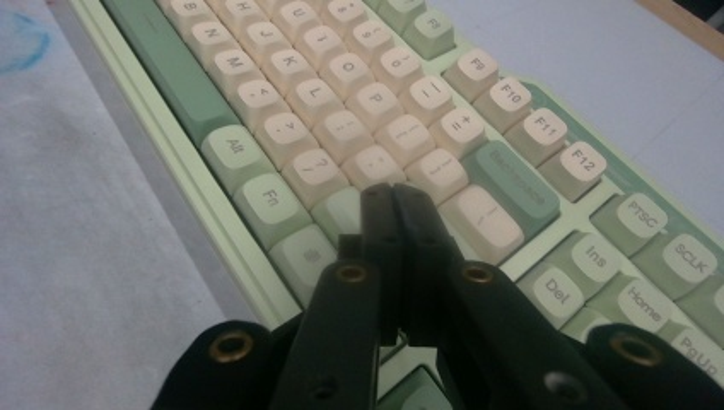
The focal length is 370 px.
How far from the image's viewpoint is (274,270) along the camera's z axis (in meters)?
0.116

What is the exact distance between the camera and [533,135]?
0.141 m

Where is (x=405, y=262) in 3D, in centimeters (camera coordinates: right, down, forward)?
(0.9, 1.2, 7.9)

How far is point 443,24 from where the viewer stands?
164mm

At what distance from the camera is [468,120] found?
0.466ft

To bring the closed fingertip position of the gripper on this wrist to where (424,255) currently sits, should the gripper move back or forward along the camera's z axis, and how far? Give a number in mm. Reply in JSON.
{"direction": "back", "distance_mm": 36}

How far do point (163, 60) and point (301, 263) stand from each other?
9.7 cm

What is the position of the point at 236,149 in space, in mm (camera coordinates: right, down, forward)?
(-42, -19, 125)

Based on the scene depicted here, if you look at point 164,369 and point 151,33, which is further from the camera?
point 151,33

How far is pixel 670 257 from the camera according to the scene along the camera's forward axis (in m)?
0.124

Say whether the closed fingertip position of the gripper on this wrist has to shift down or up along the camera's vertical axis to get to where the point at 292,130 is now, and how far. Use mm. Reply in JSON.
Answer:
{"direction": "up", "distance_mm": 33}

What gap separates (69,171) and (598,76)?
11.25 inches

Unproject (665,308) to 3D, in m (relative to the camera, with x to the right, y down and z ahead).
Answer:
(0.095, 0.033, 0.115)

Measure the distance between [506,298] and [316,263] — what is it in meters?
0.059

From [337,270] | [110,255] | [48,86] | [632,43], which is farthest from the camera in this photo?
[632,43]

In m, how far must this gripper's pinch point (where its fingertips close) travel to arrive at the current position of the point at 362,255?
0.033

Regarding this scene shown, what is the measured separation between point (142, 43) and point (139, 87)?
0.018 metres

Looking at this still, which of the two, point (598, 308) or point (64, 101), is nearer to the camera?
point (598, 308)

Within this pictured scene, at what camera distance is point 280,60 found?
147mm

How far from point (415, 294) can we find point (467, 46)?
13.7 cm

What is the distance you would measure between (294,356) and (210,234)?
0.256 feet

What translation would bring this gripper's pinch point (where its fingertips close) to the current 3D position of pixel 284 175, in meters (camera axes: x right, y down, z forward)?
(-0.035, -0.017, 0.016)

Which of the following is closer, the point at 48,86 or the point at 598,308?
the point at 598,308

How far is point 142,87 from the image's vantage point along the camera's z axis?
141 mm

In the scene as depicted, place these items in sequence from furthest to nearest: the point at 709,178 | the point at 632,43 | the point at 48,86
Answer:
the point at 632,43
the point at 709,178
the point at 48,86

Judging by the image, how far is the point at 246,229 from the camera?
12.0 cm

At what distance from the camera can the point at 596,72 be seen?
234 mm
